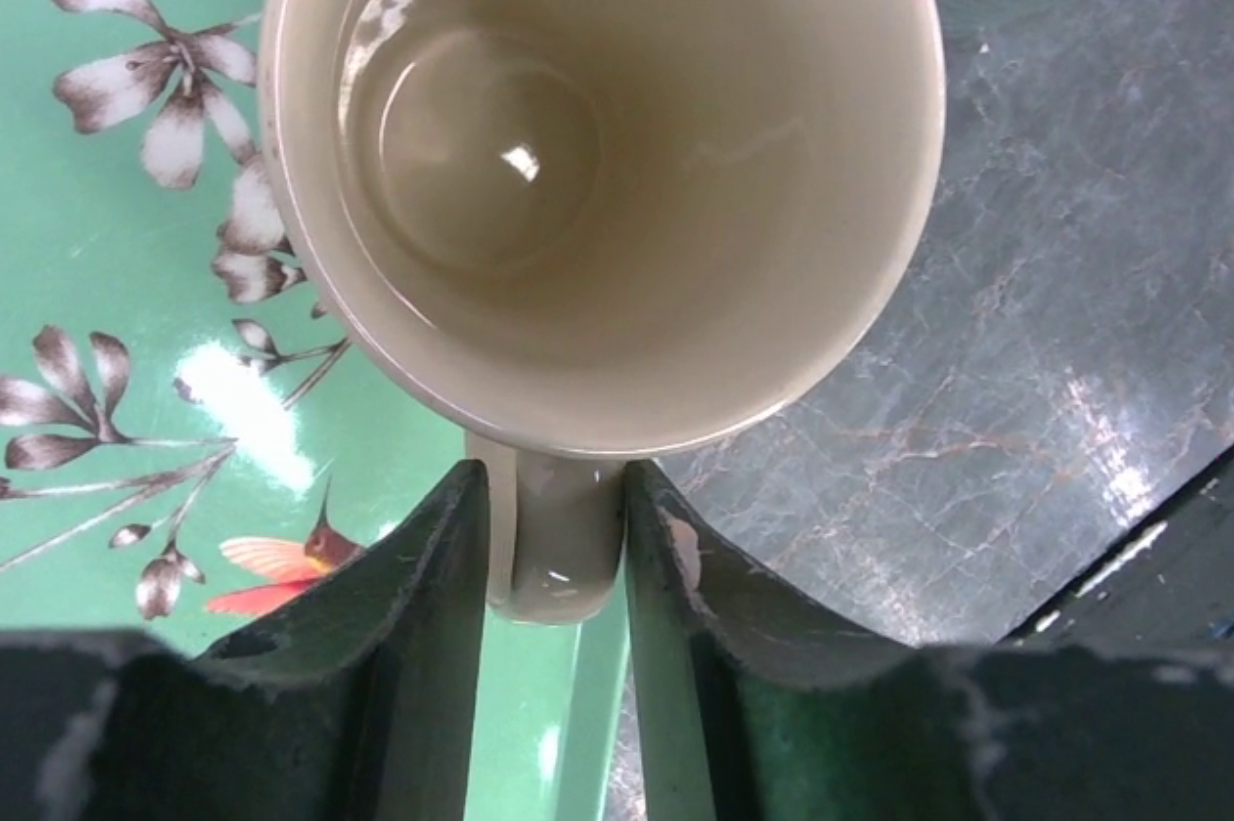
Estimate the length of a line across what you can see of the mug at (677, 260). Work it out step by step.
Actual size ≈ 7.6 cm
Endpoints: (304, 260), (908, 260)
Apparent size = 908 - 304 = 604 px
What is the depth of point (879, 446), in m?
0.295
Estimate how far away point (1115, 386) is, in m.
0.312
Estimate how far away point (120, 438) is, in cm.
23.4
